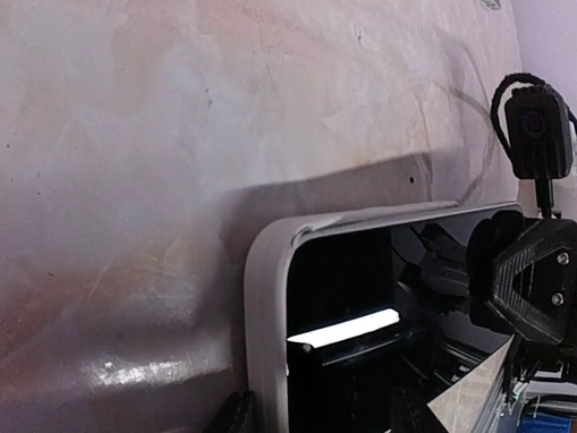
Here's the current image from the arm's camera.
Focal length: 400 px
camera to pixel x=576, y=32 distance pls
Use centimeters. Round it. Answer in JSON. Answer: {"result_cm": 51}
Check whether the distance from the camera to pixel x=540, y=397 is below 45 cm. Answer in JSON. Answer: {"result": false}
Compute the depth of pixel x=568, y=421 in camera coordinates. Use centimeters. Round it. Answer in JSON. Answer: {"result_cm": 60}
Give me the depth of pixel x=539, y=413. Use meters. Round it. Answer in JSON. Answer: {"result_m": 0.65}
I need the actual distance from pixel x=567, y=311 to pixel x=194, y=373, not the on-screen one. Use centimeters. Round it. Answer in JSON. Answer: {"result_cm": 18}
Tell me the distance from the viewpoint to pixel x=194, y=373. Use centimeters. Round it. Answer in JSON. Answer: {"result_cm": 9}
